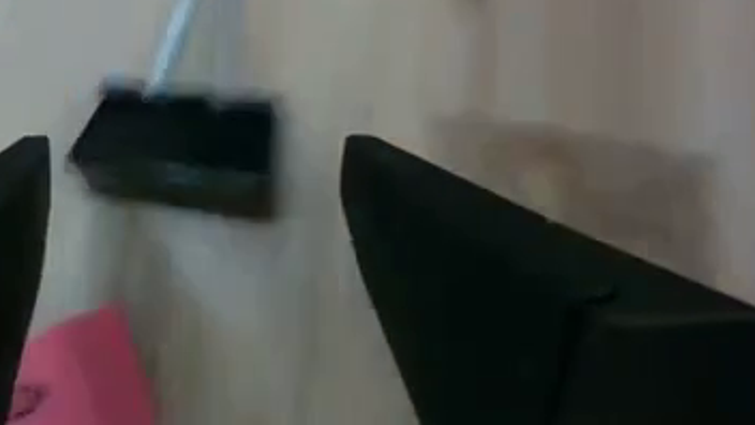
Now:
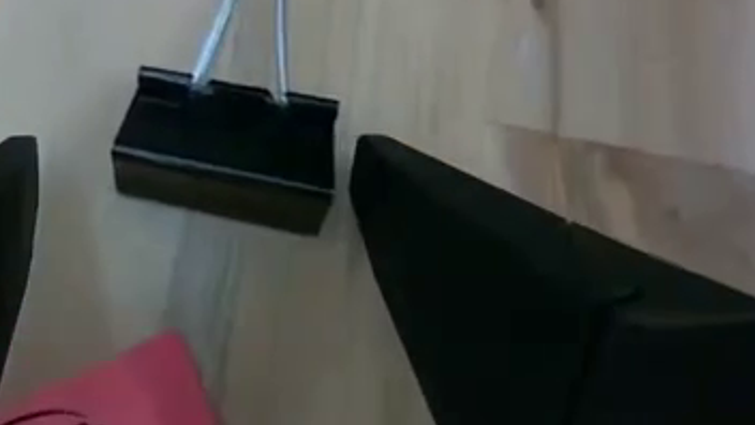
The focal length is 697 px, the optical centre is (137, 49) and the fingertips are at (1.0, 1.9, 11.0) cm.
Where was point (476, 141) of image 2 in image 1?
[406, 128]
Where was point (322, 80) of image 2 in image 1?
[264, 79]
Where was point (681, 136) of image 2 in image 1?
[609, 118]
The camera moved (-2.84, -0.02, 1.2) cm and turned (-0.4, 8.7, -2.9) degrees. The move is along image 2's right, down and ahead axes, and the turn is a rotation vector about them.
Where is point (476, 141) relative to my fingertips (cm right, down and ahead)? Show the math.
Match in image 1: (406, 128)
Lens distortion: small
With the camera's turn undone = (406, 128) rotated by (0.4, -8.7, 2.9) degrees = (286, 130)
Shift in x = 286 − 476 = -190 px
Pixels from centre = 286 − 137 = 149 px
Depth = (focal length × move right − pixels from centre × move ahead) ÷ shift = (697 × (-2.84) − 149 × 1.2) ÷ (-190) = (-1979.48 − 178.8) ÷ (-190) = -2158.28 ÷ (-190) = 11.4 cm
Right of the camera = (x − centre x) × depth ÷ focal length = (476 − 137) × 11.4 ÷ 697 = 5.5 cm
Down from the camera = (y − centre y) × depth ÷ focal length = (141 − 49) × 11.4 ÷ 697 = 1.5 cm
Offset = (right, down, depth) − fingertips = (5.5, 1.5, 11.4) − (1.0, 1.9, 11.0) = (4.5, -0.4, 0.4) cm
Would closing now pinch that exact spot? maybe
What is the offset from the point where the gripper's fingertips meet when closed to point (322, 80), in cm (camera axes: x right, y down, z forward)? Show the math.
Match in image 1: (264, 79)
Lens distortion: small
With the camera's turn undone = (264, 79) rotated by (0.4, -8.7, 2.9) degrees = (155, 77)
Shift in x = 155 − 322 = -167 px
Pixels from centre = 155 − 137 = 18 px
Depth = (focal length × move right − pixels from centre × move ahead) ÷ shift = (697 × (-2.84) − 18 × 1.2) ÷ (-167) = (-1979.48 − 21.6) ÷ (-167) = -2001.08 ÷ (-167) = 12.0 cm
Right of the camera = (x − centre x) × depth ÷ focal length = (322 − 137) × 12.0 ÷ 697 = 3.2 cm
Down from the camera = (y − centre y) × depth ÷ focal length = (80 − 49) × 12.0 ÷ 697 = 0.5 cm
Offset = (right, down, depth) − fingertips = (3.2, 0.5, 12.0) − (1.0, 1.9, 11.0) = (2.2, -1.4, 1.0) cm
Would closing now pinch that exact spot? maybe
